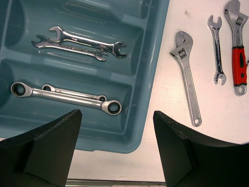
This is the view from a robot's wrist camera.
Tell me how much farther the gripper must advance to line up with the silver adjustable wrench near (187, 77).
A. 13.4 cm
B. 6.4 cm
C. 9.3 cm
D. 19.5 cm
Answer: D
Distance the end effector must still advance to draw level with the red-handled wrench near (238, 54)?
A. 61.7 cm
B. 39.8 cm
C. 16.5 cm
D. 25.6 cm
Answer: D
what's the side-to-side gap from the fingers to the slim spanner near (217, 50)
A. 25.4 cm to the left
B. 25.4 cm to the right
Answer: B
